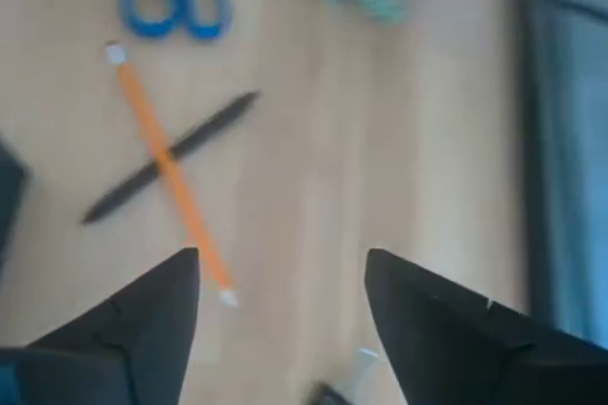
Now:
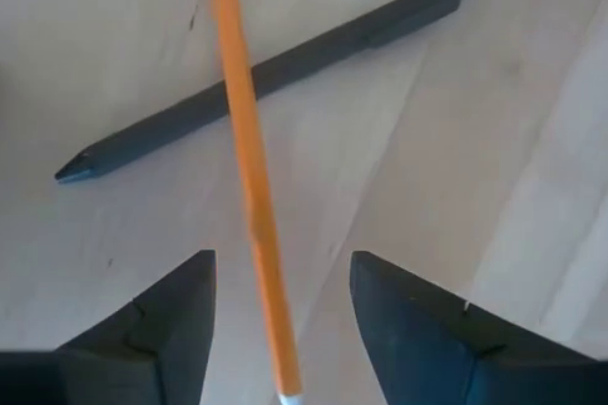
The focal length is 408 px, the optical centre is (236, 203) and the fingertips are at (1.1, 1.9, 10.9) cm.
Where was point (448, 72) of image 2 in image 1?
[260, 135]
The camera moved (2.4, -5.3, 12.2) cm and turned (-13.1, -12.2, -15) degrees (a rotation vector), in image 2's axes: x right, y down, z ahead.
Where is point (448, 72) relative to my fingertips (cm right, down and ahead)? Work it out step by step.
Same point in image 1: (260, 135)
Lens distortion: small
Corrected for the turn = (260, 135) rotated by (13.1, 12.2, 15) degrees = (386, 51)
Shift in x = 386 - 448 = -62 px
Pixels from centre = 386 - 236 = 150 px
Depth = (focal length · move right - pixels from centre · move ahead) / shift = (408 · 2.4 - 150 · 12.2) / (-62) = (979.2 - 1830) / (-62) = -850.8 / (-62) = 13.7 cm
Right of the camera = (x - centre x) · depth / focal length = (448 - 236) · 13.7 / 408 = 7.1 cm
Down from the camera = (y - centre y) · depth / focal length = (72 - 203) · 13.7 / 408 = -4.4 cm
From the fingertips = (right, down, depth) - fingertips = (7.1, -4.4, 13.7) - (1.1, 1.9, 10.9) = (6.0, -6.3, 2.8) cm
Would closing now pinch that exact spot? no
